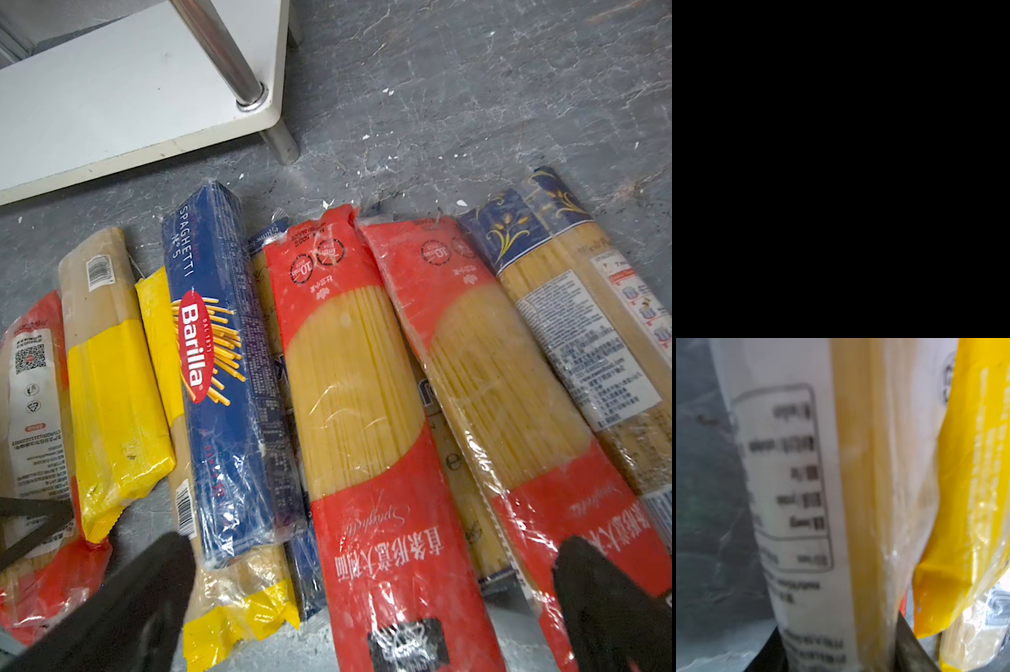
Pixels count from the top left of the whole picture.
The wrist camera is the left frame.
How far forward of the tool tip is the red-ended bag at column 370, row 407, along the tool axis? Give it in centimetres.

approximately 12.0 cm

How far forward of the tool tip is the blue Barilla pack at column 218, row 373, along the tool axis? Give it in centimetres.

approximately 15.3 cm

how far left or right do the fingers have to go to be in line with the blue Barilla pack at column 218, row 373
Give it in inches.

3.9 in to the left

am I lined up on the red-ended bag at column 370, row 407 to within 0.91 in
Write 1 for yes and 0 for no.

0

